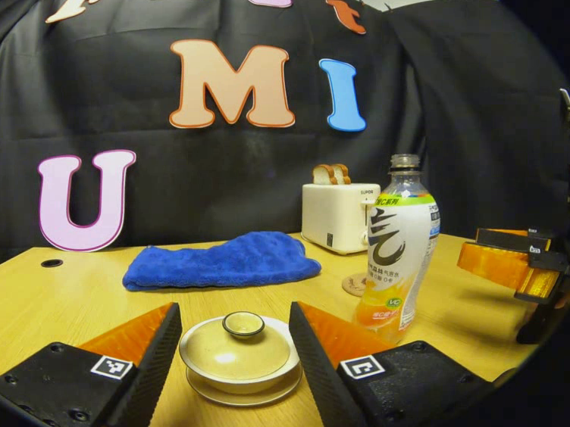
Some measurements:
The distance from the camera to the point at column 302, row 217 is 25.9 inches.
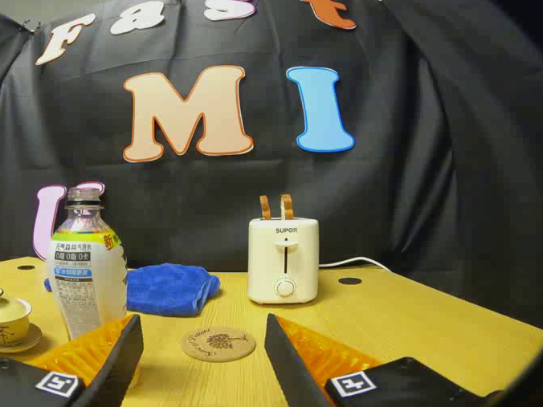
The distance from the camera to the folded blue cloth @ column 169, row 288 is 16.9 inches.
